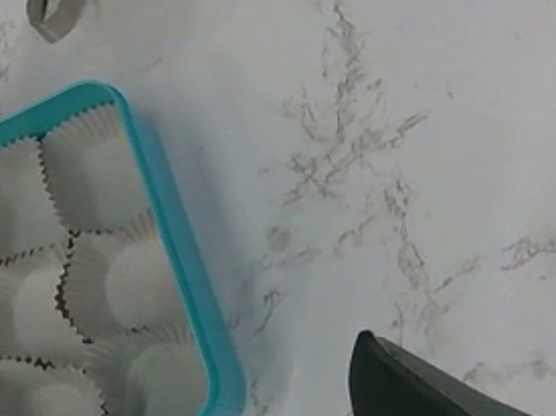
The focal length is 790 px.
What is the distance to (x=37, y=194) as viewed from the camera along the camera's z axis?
41.6cm

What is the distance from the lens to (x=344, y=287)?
1.313 ft

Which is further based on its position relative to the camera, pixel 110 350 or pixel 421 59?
pixel 421 59

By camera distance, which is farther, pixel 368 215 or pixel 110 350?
pixel 368 215

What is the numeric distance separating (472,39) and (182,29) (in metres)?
0.157

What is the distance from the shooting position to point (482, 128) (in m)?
0.412

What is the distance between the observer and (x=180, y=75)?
17.80 inches

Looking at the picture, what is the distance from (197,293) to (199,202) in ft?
0.239

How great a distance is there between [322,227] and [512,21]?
140mm

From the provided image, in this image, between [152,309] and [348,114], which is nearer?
[152,309]

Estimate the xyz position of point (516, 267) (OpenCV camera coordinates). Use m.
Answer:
(0.108, 0.028, 0.389)

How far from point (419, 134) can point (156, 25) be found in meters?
0.165

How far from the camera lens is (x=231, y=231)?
1.377ft

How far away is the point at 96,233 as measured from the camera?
0.399 meters

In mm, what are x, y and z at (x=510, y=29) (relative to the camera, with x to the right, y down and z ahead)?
(114, -89, 424)

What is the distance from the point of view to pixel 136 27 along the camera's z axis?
1.534 ft

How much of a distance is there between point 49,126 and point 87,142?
0.025 metres

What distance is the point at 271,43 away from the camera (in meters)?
0.447

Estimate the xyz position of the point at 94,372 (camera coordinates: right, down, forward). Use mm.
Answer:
(-91, 81, 379)

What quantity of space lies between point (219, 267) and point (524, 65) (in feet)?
0.593

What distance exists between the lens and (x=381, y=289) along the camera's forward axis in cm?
39.7
